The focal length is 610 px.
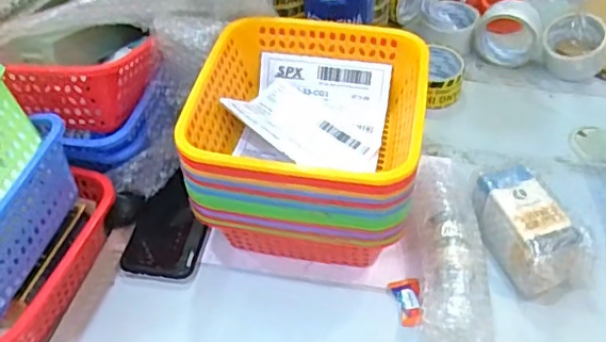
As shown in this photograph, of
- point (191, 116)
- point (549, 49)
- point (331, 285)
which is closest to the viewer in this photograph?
point (191, 116)

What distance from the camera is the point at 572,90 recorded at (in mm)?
863

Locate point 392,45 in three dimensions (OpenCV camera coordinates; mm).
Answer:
(99, -139, 679)

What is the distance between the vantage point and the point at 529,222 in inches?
24.39

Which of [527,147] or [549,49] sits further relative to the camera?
[549,49]

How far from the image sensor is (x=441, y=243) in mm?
615

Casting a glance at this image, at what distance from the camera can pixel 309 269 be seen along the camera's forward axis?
26.15 inches

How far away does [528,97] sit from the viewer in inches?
33.99

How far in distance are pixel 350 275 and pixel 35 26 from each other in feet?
1.360

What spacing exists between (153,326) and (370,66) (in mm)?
363

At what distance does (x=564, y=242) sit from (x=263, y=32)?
1.282ft

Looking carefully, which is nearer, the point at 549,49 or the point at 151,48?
the point at 151,48

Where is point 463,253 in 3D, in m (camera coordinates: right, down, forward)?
(0.161, 0.082, 0.615)

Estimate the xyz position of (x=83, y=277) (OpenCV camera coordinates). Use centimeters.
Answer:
(-24.1, 11.7, 67.7)

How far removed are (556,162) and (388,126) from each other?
247 millimetres

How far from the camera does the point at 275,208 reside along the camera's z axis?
59.9 cm

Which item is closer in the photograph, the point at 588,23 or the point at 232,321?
the point at 232,321

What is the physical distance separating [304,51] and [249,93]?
7.9 cm

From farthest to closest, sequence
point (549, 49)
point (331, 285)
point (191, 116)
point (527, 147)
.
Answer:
point (549, 49)
point (527, 147)
point (331, 285)
point (191, 116)

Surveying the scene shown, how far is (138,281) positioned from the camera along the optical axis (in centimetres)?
66.7

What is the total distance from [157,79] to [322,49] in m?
0.190

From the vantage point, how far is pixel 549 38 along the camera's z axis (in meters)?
0.883

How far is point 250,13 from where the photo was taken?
700mm
